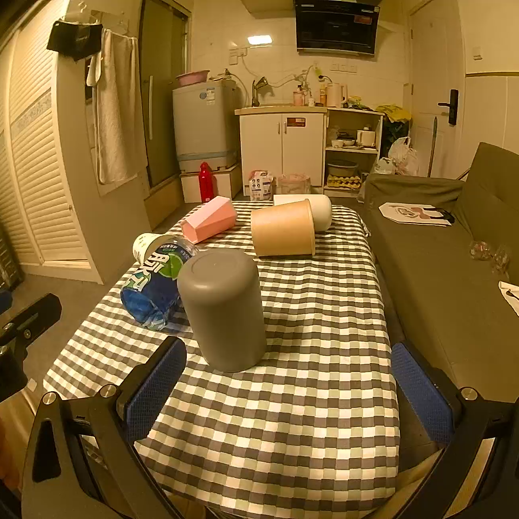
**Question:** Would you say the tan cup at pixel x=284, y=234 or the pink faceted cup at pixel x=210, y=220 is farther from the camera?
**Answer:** the pink faceted cup

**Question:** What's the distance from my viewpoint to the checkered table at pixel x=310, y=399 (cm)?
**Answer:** approximately 19.4 cm

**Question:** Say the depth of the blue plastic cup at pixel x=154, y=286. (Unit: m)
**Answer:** approximately 0.235 m

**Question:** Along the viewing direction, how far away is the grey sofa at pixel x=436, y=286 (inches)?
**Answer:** approximately 24.9 in

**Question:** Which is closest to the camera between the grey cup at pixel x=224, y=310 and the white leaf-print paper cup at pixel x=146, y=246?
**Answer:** the grey cup

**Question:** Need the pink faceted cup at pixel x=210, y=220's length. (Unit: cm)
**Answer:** approximately 10.6 cm

